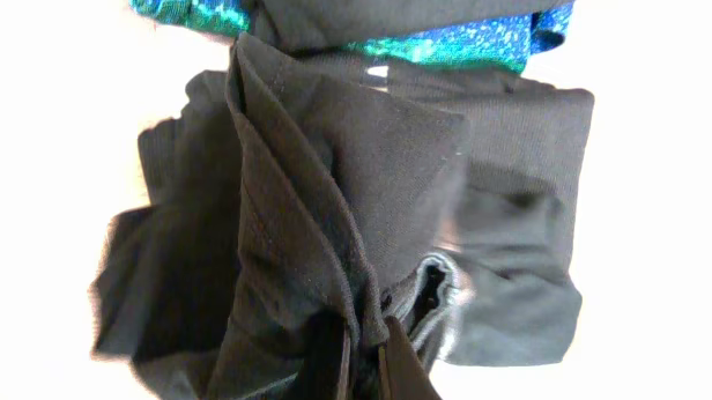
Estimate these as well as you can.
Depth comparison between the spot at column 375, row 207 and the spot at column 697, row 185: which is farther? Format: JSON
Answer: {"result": "spot at column 697, row 185"}
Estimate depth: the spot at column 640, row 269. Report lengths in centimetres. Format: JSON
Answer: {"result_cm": 31.6}
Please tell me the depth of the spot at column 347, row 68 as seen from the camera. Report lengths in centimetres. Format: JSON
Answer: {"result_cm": 20.0}
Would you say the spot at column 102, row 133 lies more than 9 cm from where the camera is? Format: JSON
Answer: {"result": true}
